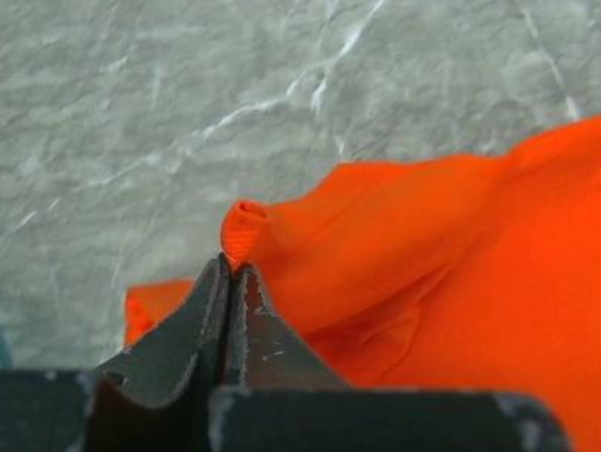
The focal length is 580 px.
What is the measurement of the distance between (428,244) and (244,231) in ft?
0.467

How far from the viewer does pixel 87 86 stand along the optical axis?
334mm

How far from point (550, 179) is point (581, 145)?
23 millimetres

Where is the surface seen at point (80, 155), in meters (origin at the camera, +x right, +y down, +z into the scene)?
(-0.126, -0.040, 0.321)

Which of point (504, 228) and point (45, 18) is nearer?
point (504, 228)

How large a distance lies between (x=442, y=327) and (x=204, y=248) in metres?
0.127

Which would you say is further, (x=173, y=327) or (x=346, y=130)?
(x=346, y=130)

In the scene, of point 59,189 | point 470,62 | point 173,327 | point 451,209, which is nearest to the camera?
point 173,327

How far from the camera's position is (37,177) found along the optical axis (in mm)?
318

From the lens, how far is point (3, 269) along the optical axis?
30.3cm

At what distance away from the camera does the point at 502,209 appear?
301mm

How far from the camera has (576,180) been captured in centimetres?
31.0

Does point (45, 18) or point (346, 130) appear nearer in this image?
point (346, 130)

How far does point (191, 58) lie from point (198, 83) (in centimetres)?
1.8

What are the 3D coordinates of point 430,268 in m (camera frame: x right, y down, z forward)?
(0.063, 0.020, 0.287)

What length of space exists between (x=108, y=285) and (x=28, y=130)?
0.107 m

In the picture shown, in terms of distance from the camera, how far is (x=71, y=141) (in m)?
0.324

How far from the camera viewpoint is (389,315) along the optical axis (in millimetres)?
279

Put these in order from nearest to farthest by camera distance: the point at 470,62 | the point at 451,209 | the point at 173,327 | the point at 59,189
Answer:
1. the point at 173,327
2. the point at 451,209
3. the point at 59,189
4. the point at 470,62

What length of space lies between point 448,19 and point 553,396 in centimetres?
21.5

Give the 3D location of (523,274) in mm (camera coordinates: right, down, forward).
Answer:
(111, 24, 297)

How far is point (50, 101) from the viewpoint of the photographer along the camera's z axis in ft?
1.085

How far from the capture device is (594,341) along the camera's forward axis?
29.5 centimetres
